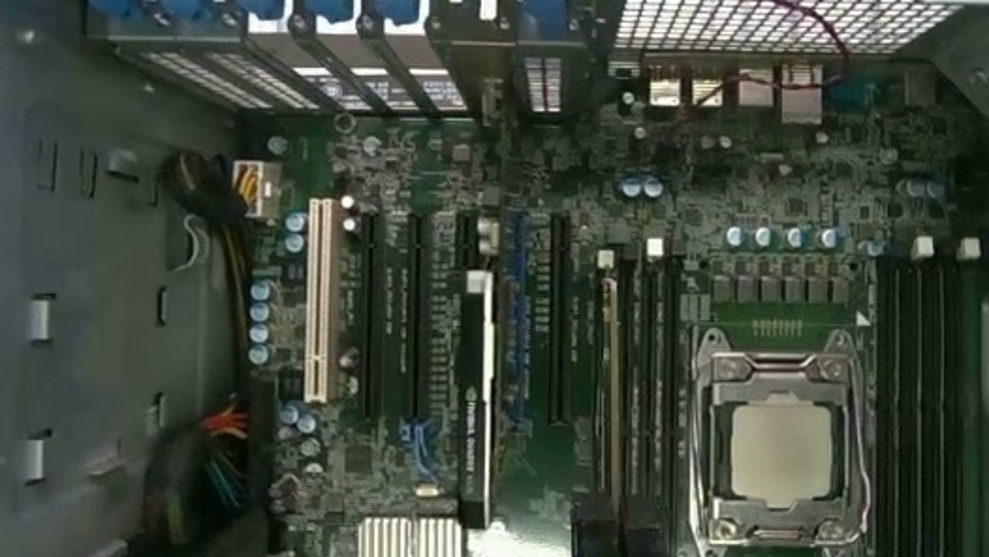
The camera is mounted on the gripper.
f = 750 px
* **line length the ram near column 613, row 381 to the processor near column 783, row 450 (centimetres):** 7.8
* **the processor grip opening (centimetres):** 4.5
